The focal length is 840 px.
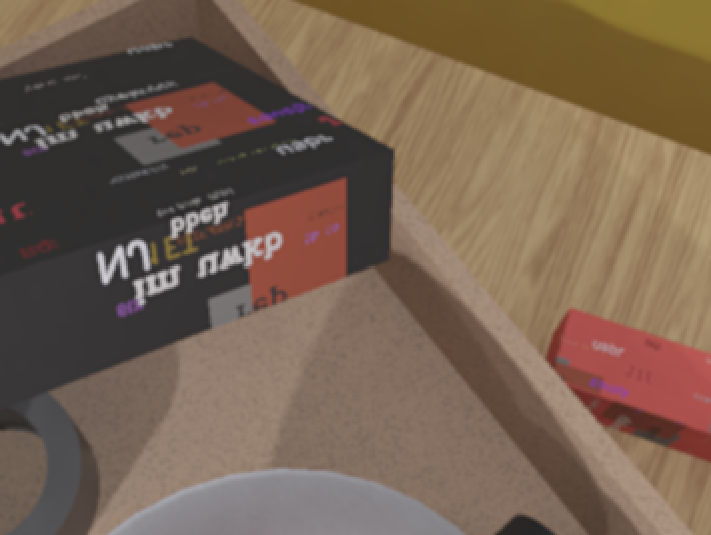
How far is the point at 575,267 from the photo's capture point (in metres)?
0.551

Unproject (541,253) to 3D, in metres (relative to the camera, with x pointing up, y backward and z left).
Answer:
(0.008, -0.554, -0.119)

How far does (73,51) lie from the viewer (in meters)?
0.529

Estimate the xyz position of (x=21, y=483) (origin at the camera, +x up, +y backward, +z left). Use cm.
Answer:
(-12.2, -45.4, 18.9)

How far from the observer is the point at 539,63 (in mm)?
794

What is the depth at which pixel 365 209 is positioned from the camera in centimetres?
37.4

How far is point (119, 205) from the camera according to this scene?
327 mm

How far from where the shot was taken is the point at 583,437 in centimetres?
41.7

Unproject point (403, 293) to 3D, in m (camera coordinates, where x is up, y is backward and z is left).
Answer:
(-0.016, -0.516, -0.029)

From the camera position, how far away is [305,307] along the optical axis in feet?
1.706

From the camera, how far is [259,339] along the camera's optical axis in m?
0.507

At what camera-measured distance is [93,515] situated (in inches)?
17.48
